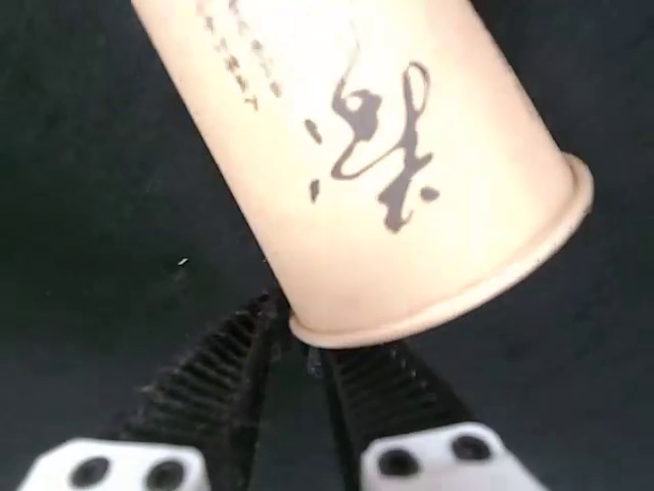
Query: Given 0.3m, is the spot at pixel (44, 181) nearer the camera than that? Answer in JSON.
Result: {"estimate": true}
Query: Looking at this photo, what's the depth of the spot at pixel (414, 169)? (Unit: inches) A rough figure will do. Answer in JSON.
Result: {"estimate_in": 3}
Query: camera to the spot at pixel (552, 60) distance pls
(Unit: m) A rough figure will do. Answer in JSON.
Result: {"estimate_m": 0.14}
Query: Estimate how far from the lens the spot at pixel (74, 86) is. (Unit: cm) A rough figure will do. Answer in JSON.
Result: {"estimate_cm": 14}
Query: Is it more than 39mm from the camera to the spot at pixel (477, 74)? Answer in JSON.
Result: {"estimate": true}
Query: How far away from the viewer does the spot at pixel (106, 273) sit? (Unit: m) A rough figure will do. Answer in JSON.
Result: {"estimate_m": 0.17}
